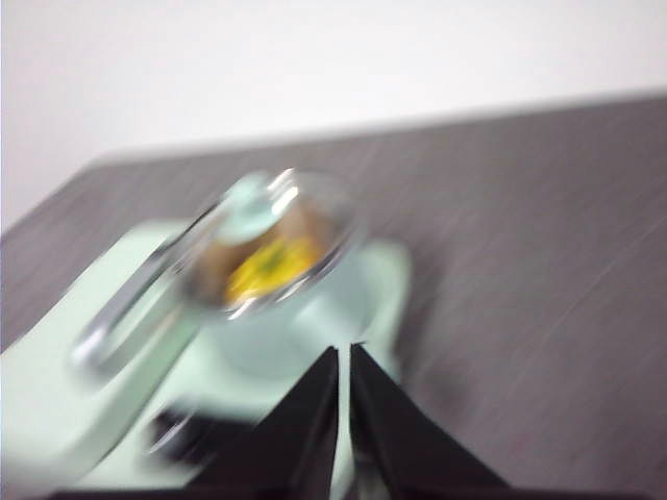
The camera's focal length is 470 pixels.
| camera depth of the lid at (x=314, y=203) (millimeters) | 399 |
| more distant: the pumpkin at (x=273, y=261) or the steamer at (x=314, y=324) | pumpkin |
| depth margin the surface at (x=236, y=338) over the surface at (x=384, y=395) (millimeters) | 244 |
